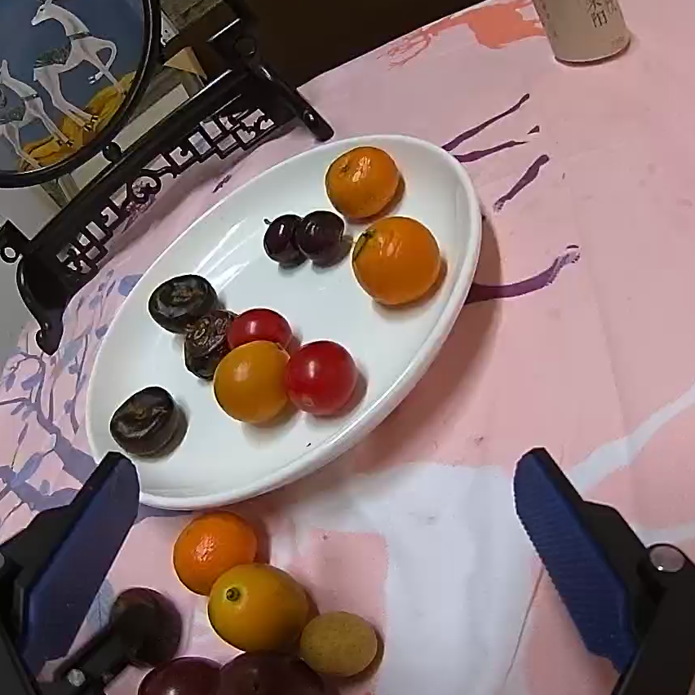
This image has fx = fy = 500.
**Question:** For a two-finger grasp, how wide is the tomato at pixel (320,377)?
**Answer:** around 0.030m

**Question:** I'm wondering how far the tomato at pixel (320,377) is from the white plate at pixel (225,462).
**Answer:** around 0.072m

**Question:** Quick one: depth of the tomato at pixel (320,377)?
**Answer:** around 0.202m

